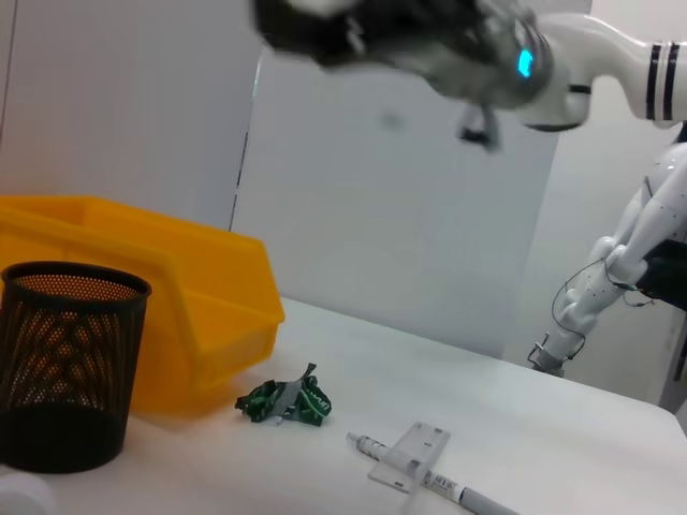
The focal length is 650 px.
[request] The spot at <55, 52> to the spot at <53, 382>, how far?
1) 149 millimetres
2) 688 millimetres
3) 320 millimetres
4) 69 millimetres
[reply] 3
[request] Next: the spot at <433, 144> or the spot at <53, 382>, which is closer to the camera?
1) the spot at <53, 382>
2) the spot at <433, 144>
[reply] 1
[request] distance from camera to the spot at <218, 90>?
1) 807 millimetres
2) 1639 millimetres
[reply] 1
[request] Can you tell how far the spot at <37, 105> is from the camera?
1) 983 millimetres
2) 554 millimetres
3) 1744 millimetres
4) 3095 millimetres
[reply] 2
[request] From this vantage point, how far off is the spot at <220, 306>?
1) 569 millimetres
2) 1245 millimetres
[reply] 1
[request] Find the distance between the spot at <55, 52> and the camera.
1) 557 millimetres
2) 1221 millimetres
3) 255 millimetres
[reply] 1
[request] Give the 3D distance separating the spot at <433, 144> and the spot at <259, 185>.
1) 485 millimetres
2) 243 millimetres
3) 684 millimetres
4) 344 millimetres
[reply] 2
[request] At what distance from the camera does the spot at <259, 185> appear?
1) 1588 millimetres
2) 512 millimetres
3) 2797 millimetres
4) 901 millimetres
[reply] 4
